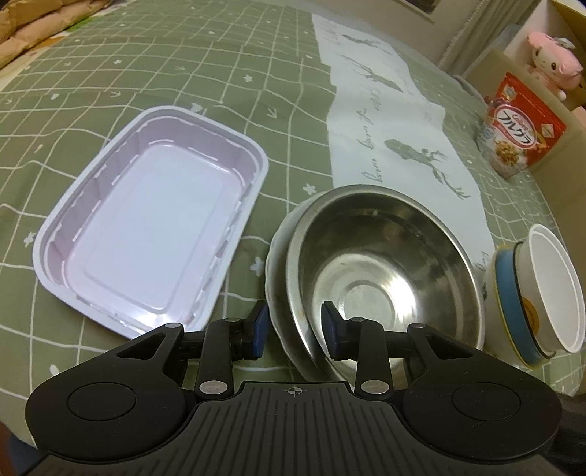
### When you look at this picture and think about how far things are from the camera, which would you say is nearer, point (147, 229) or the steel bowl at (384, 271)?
Point (147, 229).

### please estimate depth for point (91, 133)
19.7cm.

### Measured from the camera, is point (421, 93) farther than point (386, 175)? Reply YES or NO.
YES.

